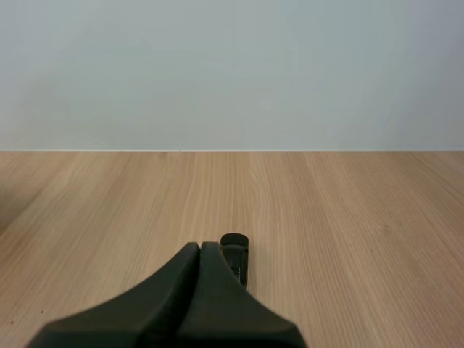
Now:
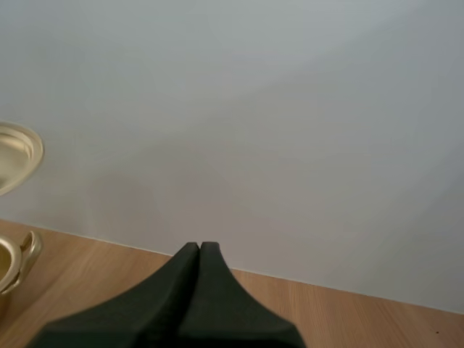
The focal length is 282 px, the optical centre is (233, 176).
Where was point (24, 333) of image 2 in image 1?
[13, 242]
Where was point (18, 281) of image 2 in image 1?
out of view
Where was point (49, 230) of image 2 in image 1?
[25, 151]
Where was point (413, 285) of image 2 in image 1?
[449, 127]
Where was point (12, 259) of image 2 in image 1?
out of view
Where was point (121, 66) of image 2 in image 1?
out of view
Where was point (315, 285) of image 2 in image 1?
[335, 150]
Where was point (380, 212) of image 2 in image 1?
[408, 34]
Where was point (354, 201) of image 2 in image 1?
[374, 26]
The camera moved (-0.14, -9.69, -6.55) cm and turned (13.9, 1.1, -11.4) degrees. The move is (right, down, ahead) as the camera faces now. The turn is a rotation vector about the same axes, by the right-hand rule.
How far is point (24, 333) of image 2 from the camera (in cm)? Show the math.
In image 1: (13, 242)
Lens distortion: small
Without the rotation = (13, 242) rotated by (-13.9, -1.1, 11.4) degrees = (-29, 270)
Disparity in y = 270 - 333 = -63 px
Pixels from centre = 270 - 176 = 94 px
Depth = (focal length * move down - pixels from centre * move ahead) / disparity = (282 * (-9.69) - 94 * (-6.55)) / (-63) = (-2732.58 - (-615.7)) / (-63) = -2116.88 / (-63) = 33.6 cm
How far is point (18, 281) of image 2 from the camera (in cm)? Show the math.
In image 1: out of view, so can't triangulate
Depth ≈ 32.0 cm
